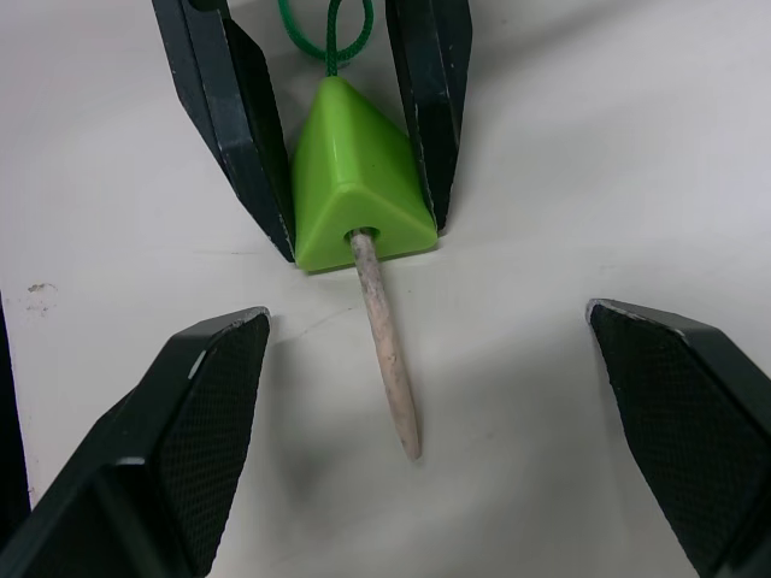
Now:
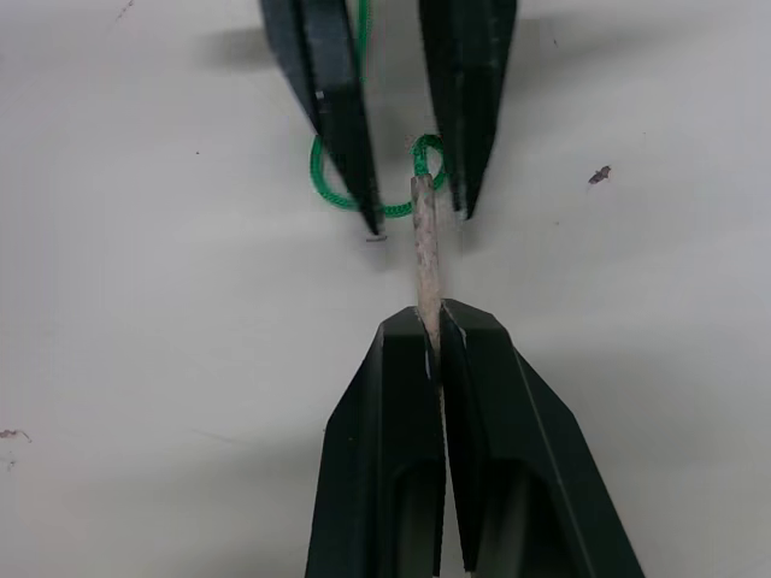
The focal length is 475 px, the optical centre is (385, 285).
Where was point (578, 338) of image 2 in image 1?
[541, 109]
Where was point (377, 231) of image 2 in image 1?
moved
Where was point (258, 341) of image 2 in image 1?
hidden
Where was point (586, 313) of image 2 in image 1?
[544, 87]
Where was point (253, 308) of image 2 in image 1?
hidden
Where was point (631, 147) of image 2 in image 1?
out of view
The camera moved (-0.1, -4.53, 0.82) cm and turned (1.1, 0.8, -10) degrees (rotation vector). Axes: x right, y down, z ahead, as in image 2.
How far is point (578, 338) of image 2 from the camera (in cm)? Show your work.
In image 1: (541, 109)
Lens distortion: small
Corrected for the turn = (541, 109) rotated by (-1.1, -0.8, 10) degrees = (560, 149)
Disparity in y = 149 − 338 = -189 px
Pixels from centre = 149 − 285 = -136 px
Depth = (focal length × move down − pixels from centre × move ahead) / disparity = (475 × (-4.53) − (-136) × 0.82) / (-189) = (-2151.75 − (-111.52)) / (-189) = -2040.23 / (-189) = 10.8 cm
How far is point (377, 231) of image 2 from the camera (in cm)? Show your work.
In image 1: it moved, so can't triangulate
Depth by eye ≈ 10.8 cm
